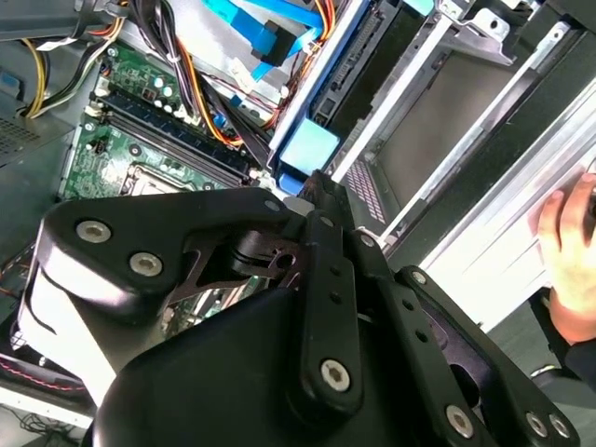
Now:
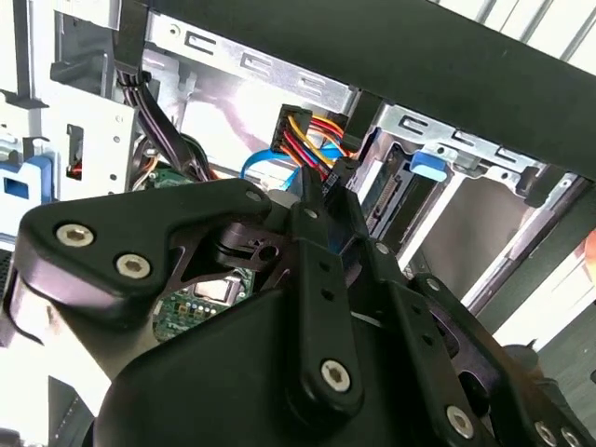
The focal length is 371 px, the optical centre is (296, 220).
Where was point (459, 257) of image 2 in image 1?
[427, 169]
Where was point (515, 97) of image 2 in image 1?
out of view
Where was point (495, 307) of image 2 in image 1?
[462, 189]
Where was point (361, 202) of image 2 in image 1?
[336, 45]
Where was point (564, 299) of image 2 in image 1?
[516, 280]
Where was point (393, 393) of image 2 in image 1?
on the gripper
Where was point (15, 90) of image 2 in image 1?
out of view
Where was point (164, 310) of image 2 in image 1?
hidden
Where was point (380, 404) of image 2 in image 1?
on the gripper
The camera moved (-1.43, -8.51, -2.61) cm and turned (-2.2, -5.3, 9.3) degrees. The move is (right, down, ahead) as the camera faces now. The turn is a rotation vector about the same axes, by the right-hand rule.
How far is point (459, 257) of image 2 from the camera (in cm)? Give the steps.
Same point in image 1: (427, 169)
Lens distortion: small
Without the rotation = (427, 169) rotated by (2.2, 5.3, -9.3) degrees = (456, 128)
Shift in y = 128 - 257 = -129 px
Pixels from centre = 128 - 220 = -92 px
Depth = (focal length · move down - pixels from centre · move ahead) / shift = (371 · (-8.51) - (-92) · (-2.61)) / (-129) = (-3157.21 - 240.12) / (-129) = -3397.33 / (-129) = 26.3 cm
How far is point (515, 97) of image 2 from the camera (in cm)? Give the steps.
Same point in image 1: out of view, so can't triangulate
Depth ≈ 14.3 cm
